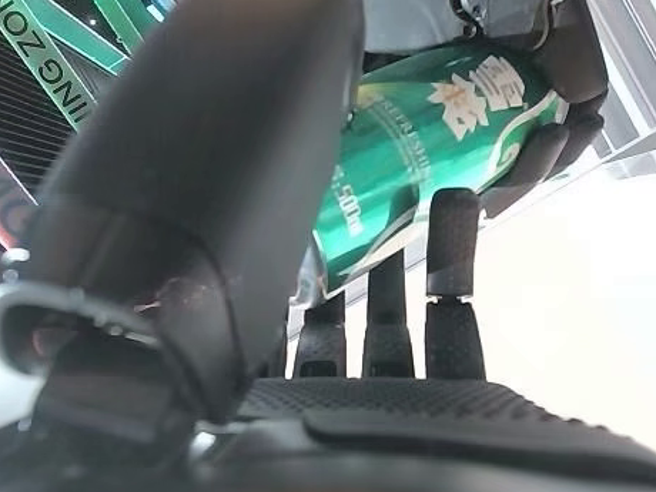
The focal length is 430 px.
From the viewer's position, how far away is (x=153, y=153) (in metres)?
0.06

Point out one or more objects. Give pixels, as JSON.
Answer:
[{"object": "can", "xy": [434, 150]}]

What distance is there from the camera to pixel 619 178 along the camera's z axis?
273 millimetres

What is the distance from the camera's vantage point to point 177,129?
0.186ft

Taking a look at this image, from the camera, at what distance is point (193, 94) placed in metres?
0.06

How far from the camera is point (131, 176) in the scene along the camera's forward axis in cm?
5.4

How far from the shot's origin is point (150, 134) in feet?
0.18
